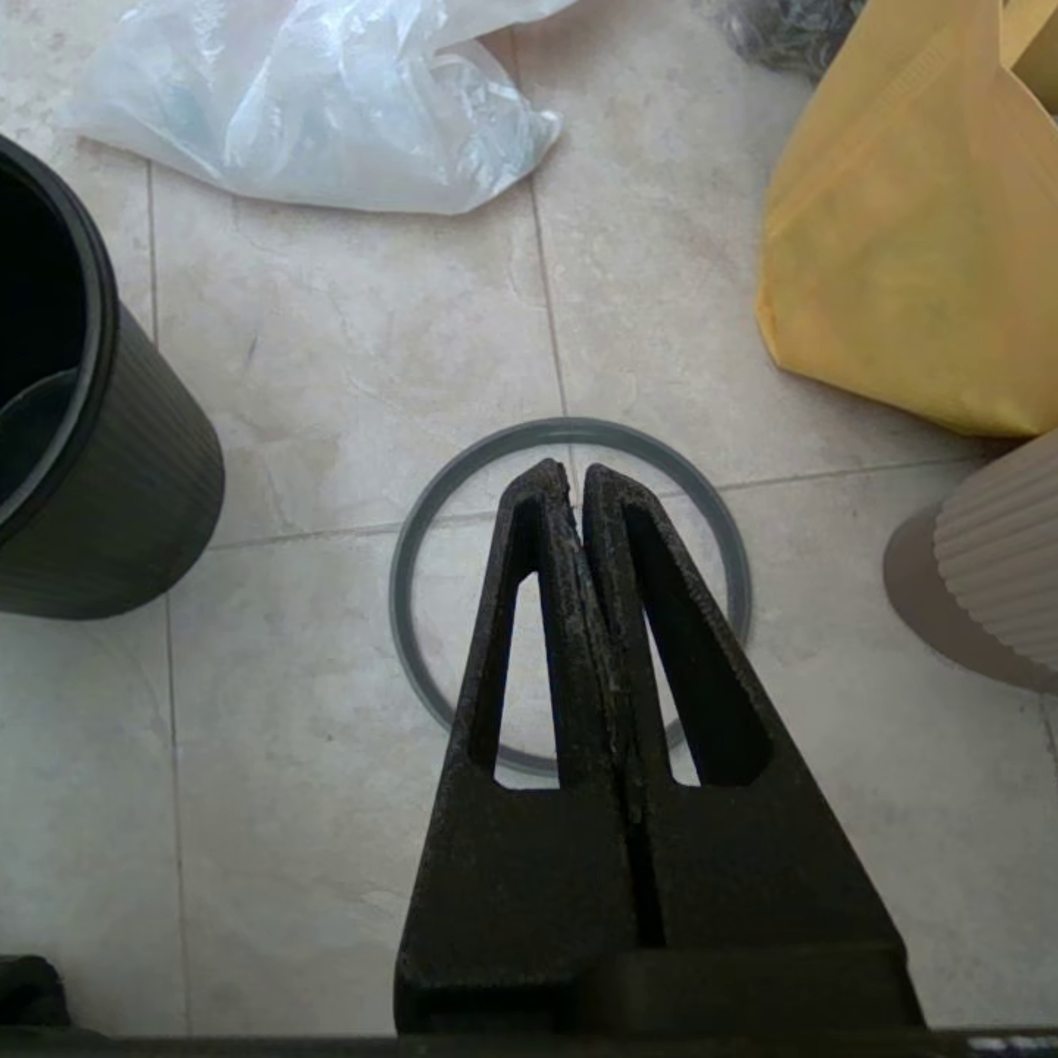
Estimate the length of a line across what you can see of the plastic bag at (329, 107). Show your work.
Physical size ≈ 34.8 cm
Endpoints: (71, 107), (531, 107)
Apparent size = 531 − 71 = 460 px
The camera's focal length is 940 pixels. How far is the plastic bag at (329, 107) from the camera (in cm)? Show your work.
Depth = focal length × physical size ÷ apparent size = 940 × 34.8 ÷ 460 = 71.1 cm
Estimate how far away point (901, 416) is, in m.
0.702
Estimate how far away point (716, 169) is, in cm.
74.1
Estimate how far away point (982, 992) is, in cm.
61.6
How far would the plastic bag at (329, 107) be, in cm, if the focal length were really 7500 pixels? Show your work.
Depth = focal length × physical size ÷ apparent size = 7500 × 34.8 ÷ 460 = 567.4 cm
